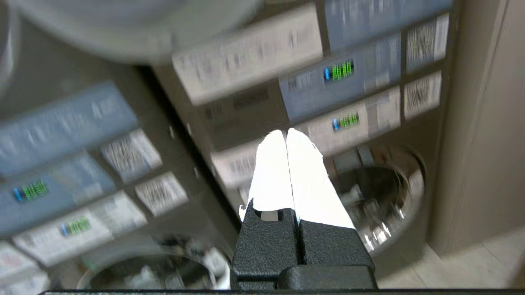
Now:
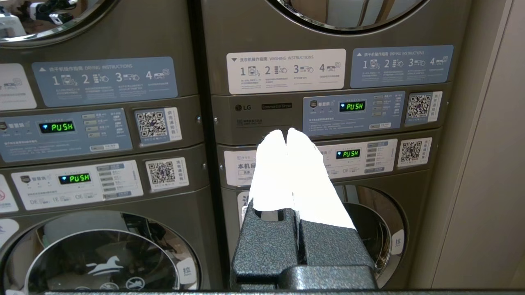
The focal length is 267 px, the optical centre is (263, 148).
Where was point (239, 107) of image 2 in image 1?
[209, 111]
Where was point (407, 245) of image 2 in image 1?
[427, 182]
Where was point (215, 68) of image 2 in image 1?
[166, 77]
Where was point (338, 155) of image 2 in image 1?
[334, 128]
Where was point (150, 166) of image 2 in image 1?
[142, 193]
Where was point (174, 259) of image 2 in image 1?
[202, 260]
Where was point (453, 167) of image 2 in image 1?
[470, 95]
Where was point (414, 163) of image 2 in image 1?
[424, 106]
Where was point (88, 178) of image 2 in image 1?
[87, 223]
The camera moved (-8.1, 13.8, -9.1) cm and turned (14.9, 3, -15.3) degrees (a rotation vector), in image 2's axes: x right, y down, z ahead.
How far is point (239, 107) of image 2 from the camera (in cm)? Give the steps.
Match in image 1: (209, 111)
Lens distortion: small
With the camera's turn undone = (209, 111) rotated by (-14.9, -3, 15.3) degrees = (197, 165)
Shift in y = 165 - 107 = 58 px
Pixels from centre = 165 - 148 = 17 px
Depth = (focal length * move down - pixels from centre * move ahead) / shift = (267 * 13.8 - 17 * (-9.1)) / 58 = (3684.6 - (-154.7)) / 58 = 3839.3 / 58 = 66.2 cm
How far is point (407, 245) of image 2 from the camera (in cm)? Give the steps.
Match in image 1: (427, 182)
Lens distortion: small
With the camera's turn undone = (427, 182) rotated by (-14.9, -3, 15.3) degrees = (397, 298)
Shift in y = 298 - 245 = 53 px
Pixels from centre = 298 - 148 = 150 px
Depth = (focal length * move down - pixels from centre * move ahead) / shift = (267 * 13.8 - 150 * (-9.1)) / 53 = (3684.6 - (-1365)) / 53 = 5049.6 / 53 = 95.3 cm
